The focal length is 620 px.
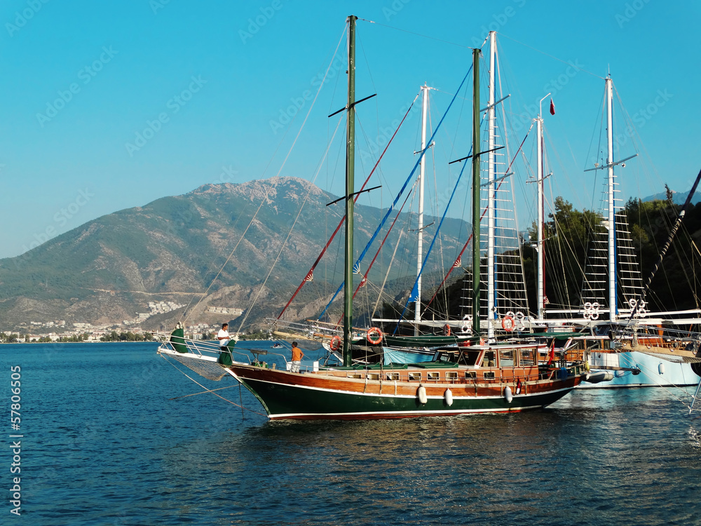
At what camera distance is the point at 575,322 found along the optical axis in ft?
172

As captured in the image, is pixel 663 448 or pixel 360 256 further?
pixel 360 256

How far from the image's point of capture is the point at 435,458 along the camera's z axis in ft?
87.2

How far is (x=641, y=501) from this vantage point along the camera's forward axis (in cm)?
2075

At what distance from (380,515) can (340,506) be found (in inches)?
59.0

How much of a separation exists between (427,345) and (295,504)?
2169 centimetres

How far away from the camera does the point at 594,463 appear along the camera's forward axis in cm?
2594

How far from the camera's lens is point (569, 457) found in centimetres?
2694

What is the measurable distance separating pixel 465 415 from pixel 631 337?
62.4ft

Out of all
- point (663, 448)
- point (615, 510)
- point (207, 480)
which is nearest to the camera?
point (615, 510)

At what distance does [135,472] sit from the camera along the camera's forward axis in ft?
83.9

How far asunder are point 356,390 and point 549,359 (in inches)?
570

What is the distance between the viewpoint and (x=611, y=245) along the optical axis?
51.2 m

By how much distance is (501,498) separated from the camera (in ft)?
69.9

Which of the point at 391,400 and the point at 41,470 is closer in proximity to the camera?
the point at 41,470

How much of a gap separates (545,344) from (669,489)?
753 inches

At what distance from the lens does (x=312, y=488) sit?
22438 mm

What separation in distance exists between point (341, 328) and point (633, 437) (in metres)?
20.4

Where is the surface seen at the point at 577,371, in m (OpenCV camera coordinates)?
(14.67, 7.01, 40.41)

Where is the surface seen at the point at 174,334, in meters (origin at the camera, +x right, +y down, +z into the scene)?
(-9.06, 3.66, 32.09)

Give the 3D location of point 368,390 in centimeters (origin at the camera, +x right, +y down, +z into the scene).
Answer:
(96, 682, 3350)

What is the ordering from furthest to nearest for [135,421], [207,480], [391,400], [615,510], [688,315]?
1. [688,315]
2. [135,421]
3. [391,400]
4. [207,480]
5. [615,510]

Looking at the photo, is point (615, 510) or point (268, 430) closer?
point (615, 510)
